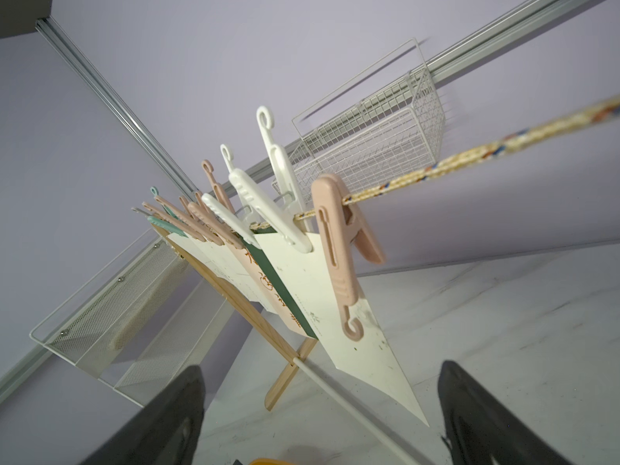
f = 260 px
At what distance from the camera does pixel (574,324) appear? A rough figure will do. Use a full sentence.

Pixel (574,324) has a depth from the camera of 15 inches.

Looking at this photo, what's the depth of pixel (87,162)? A rough figure will do. Use a full sentence.

In camera coordinates, pixel (87,162) has a depth of 27 inches.

In terms of distance from the camera, by what margin does pixel (275,361) exceed pixel (610,152)? A rough figure will do. Use a full sentence.

Pixel (275,361) is farther from the camera than pixel (610,152) by 13 inches.

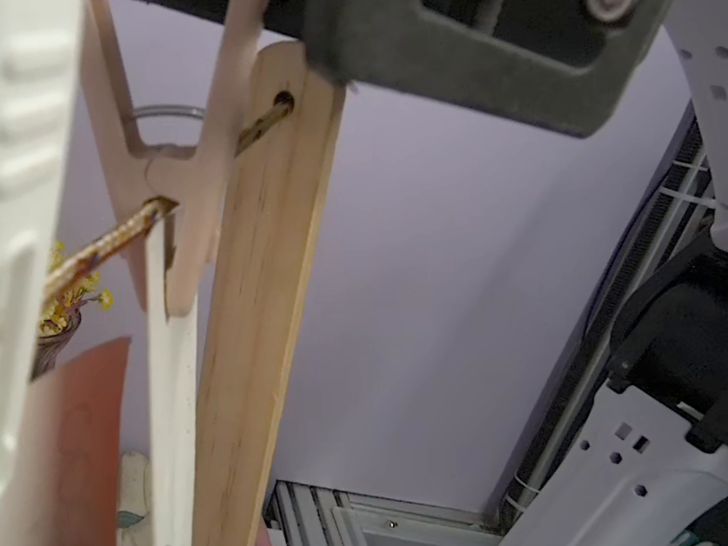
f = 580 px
At what distance from the camera does pixel (524,527) appear? A rough figure will do. Use a full sentence.

Pixel (524,527) has a depth from the camera of 16 inches.

Looking at this photo, what's the depth of pixel (711,96)? A rough figure will do. Use a full sentence.

In camera coordinates, pixel (711,96) has a depth of 12 inches.

In terms of distance from the camera, by what margin does pixel (503,474) exceed pixel (711,453)? A rough figure will do. Use a full sentence.

Pixel (503,474) is farther from the camera than pixel (711,453) by 18 inches.

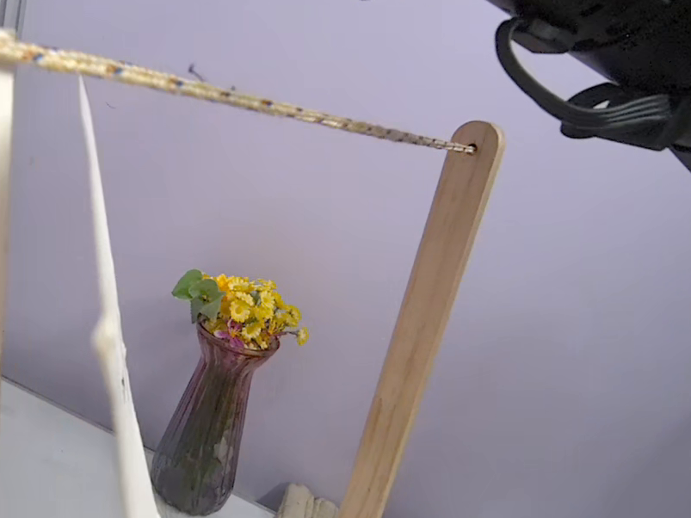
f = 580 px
At what distance from the camera does pixel (467,208) appear? A rough figure will do. Use a full sentence.

Pixel (467,208) has a depth from the camera of 15 inches.

Looking at this photo, what's the depth of pixel (259,316)? A rough figure will do. Use a full sentence.

In camera coordinates, pixel (259,316) has a depth of 25 inches.

